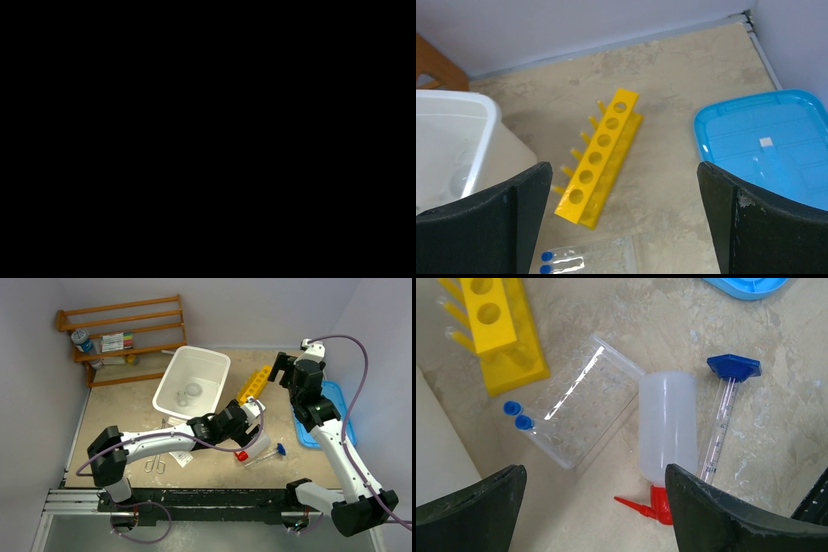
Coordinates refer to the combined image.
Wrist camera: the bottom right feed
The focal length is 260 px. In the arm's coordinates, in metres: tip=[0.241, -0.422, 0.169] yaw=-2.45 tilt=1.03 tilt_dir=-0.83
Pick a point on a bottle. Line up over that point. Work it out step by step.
Bottle: at (667, 424)
Spot straight below the gripper: (611, 472)
Gap right in the picture ≈ 0.056 m
Gap up in the picture ≈ 0.046 m
Picture right, in the arm's axes = (cos(yaw), sin(yaw)) = (cos(-2.45), sin(-2.45)) = (-0.770, -0.638)
Picture up, in the arm's axes = (-sin(yaw), cos(yaw)) = (0.638, -0.770)
Move = gap right × picture right + gap up × picture up = 0.056 × (-0.770, -0.638) + 0.046 × (0.638, -0.770) = (-0.014, -0.071) m
Goal = tip + move = (0.241, -0.422) + (-0.014, -0.071) = (0.227, -0.493) m
Distance to move = √((-0.014)² + (-0.071)²) = 0.072 m
Lined up before the move (within 0.02 m)? 0.072 ≥ 0.02, so no
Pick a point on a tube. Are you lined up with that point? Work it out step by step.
Tube: at (721, 420)
Spot straight below the gripper: (611, 472)
Gap right in the picture ≈ 0.116 m
Gap up in the picture ≈ 0.052 m
Picture right, in the arm's axes = (cos(yaw), sin(yaw)) = (cos(-2.45), sin(-2.45)) = (-0.770, -0.638)
Picture up, in the arm's axes = (-sin(yaw), cos(yaw)) = (0.638, -0.770)
Move = gap right × picture right + gap up × picture up = 0.116 × (-0.770, -0.638) + 0.052 × (0.638, -0.770) = (-0.056, -0.114) m
Goal = tip + move = (0.241, -0.422) + (-0.056, -0.114) = (0.185, -0.536) m
Distance to move = √((-0.056)² + (-0.114)²) = 0.127 m
Lined up (within 0.02 m)? 0.127 ≥ 0.02, so no
